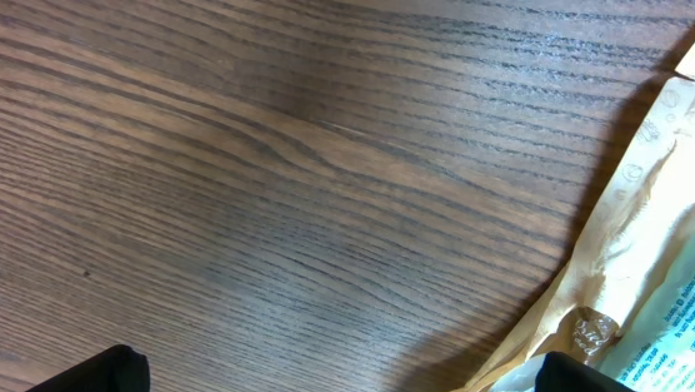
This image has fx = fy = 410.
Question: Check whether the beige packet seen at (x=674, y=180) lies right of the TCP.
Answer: yes

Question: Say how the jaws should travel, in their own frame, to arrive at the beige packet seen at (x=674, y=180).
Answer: right: 10.7 cm; up: 2.9 cm; forward: 5.0 cm

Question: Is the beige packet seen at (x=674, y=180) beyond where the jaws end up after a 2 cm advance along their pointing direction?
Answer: yes

